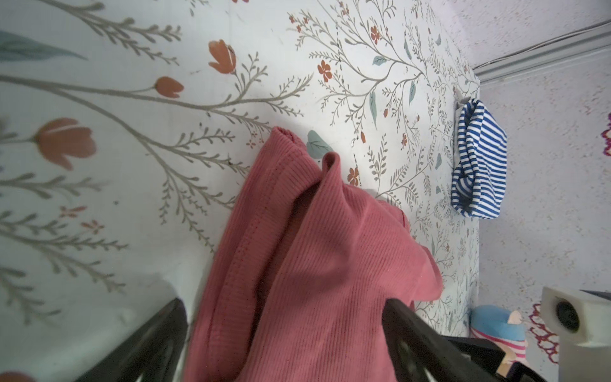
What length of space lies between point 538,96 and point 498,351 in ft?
1.804

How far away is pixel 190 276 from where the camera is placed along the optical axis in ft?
0.322

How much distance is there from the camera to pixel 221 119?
0.350 ft

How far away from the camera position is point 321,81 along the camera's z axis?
15.3 centimetres

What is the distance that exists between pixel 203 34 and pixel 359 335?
0.558 feet

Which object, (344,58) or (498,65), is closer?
(344,58)

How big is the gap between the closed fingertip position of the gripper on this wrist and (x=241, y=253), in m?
0.032

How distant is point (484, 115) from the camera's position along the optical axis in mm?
350

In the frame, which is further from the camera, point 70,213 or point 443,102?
point 443,102

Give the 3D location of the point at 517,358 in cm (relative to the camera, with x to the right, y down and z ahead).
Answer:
(39.3, 27.0, 36.6)

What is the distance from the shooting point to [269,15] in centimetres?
12.4

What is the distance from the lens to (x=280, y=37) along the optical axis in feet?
0.426

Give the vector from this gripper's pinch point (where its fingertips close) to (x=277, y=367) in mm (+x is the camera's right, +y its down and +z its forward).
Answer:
(-4, 26, 5)

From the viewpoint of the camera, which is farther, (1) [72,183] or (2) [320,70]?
(2) [320,70]

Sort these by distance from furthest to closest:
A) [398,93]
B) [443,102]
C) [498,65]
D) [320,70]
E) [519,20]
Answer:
[498,65] > [519,20] > [443,102] > [398,93] > [320,70]

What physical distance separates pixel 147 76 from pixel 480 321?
59.7 cm

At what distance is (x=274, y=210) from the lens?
0.354 feet

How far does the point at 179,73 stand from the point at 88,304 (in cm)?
9.2

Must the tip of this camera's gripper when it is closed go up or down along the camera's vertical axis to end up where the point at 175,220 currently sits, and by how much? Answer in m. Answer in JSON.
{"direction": "up", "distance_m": 0.038}

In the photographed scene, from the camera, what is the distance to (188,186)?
0.319ft

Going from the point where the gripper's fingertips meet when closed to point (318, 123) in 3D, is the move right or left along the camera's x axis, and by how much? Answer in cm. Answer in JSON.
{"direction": "right", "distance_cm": 2.2}

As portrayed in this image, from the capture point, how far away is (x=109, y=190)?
80 mm

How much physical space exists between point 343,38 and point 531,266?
64.0cm

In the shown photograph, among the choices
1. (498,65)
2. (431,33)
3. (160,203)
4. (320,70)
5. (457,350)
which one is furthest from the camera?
(498,65)

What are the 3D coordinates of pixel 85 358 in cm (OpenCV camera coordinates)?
(-7.2, 5.7, 7.6)

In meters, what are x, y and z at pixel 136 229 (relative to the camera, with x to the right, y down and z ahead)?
(-0.060, 0.015, 0.085)

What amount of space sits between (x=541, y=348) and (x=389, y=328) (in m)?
0.682
